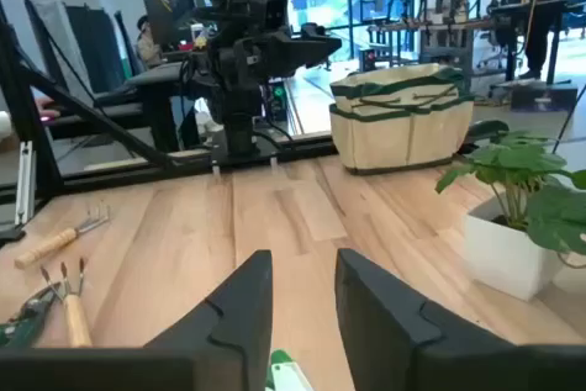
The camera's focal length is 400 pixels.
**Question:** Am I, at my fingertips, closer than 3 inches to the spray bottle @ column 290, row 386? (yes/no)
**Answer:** No.

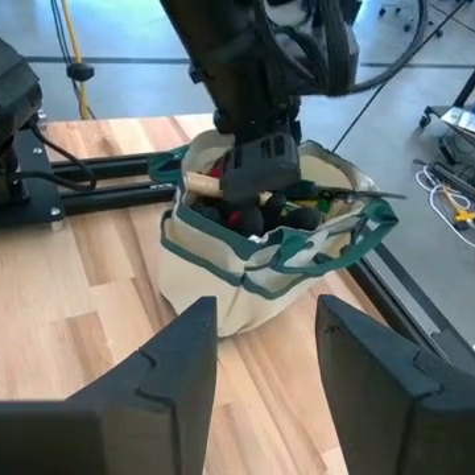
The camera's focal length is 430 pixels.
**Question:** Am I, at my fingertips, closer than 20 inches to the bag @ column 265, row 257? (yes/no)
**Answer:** Yes.

